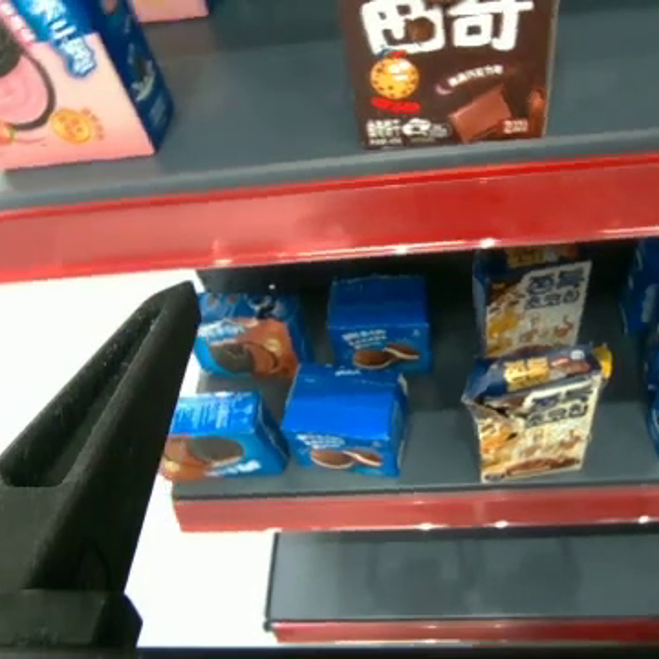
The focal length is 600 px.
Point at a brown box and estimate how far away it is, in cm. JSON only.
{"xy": [451, 68], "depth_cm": 22.3}
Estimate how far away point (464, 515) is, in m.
0.600
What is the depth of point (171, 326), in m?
0.112
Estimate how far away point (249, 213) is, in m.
0.257
